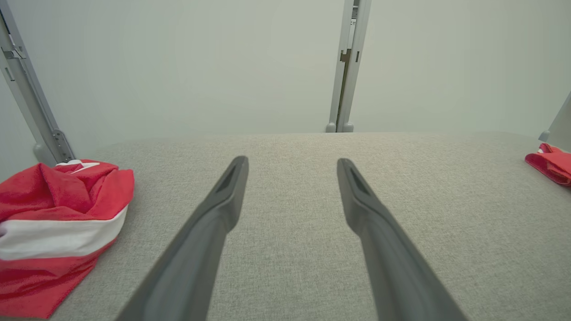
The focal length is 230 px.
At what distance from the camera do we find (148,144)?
0.414 metres

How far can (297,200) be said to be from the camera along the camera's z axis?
0.938 feet

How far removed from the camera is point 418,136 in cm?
48.9

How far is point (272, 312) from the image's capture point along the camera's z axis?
0.602 feet

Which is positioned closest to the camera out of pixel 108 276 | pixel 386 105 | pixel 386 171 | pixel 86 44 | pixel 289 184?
pixel 108 276

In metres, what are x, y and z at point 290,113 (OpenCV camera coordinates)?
(0.017, -0.177, 0.832)

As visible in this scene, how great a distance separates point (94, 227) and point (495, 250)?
40.2cm

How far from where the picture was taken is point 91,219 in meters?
0.191

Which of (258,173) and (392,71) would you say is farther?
(392,71)

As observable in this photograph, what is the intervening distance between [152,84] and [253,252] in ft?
2.380

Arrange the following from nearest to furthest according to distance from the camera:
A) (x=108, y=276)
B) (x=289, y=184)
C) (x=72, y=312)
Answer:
(x=72, y=312)
(x=108, y=276)
(x=289, y=184)

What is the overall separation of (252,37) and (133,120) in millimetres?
505

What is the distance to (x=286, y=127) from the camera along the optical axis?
2.824 ft

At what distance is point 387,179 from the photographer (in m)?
0.329

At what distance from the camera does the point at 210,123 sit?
0.815 meters

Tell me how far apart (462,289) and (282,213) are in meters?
0.188

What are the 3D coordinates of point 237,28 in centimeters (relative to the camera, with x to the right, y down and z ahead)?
(-14.6, -40.7, 66.8)

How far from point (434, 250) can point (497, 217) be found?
121 millimetres

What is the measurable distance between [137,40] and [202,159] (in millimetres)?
556

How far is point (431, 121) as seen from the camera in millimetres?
911

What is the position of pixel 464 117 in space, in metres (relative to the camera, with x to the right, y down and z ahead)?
(0.756, -0.180, 0.916)

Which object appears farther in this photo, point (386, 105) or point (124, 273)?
point (386, 105)

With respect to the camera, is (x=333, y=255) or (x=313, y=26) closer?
(x=333, y=255)
